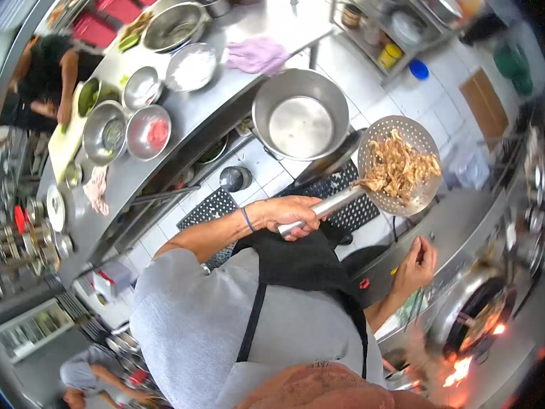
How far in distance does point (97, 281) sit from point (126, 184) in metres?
1.574

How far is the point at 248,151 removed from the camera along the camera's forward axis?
133.4 cm

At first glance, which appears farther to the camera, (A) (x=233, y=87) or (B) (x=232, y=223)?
(A) (x=233, y=87)

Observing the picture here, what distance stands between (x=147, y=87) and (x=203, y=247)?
1.875ft

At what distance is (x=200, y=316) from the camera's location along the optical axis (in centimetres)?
17.0

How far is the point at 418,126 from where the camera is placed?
40.0 centimetres

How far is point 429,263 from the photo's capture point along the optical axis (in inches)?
11.91

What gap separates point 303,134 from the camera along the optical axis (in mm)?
1017

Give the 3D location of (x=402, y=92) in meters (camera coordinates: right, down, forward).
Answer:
(0.963, -0.793, 1.147)

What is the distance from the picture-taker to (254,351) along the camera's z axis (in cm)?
15.9

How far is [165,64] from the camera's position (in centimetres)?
47.1

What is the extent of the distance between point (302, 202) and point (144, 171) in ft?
1.851

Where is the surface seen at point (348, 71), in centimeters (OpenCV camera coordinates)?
(58.8, -97.3, 126.4)

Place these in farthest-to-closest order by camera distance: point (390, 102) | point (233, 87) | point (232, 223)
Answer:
point (390, 102), point (233, 87), point (232, 223)

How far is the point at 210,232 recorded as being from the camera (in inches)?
16.04

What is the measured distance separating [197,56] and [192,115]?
0.192 meters

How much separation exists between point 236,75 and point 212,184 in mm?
998

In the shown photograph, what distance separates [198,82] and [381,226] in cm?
133.4

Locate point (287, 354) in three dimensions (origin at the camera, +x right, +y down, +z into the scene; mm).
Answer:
(17, 146, 167)

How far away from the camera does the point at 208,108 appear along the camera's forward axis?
0.558 m

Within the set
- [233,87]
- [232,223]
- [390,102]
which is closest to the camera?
[232,223]
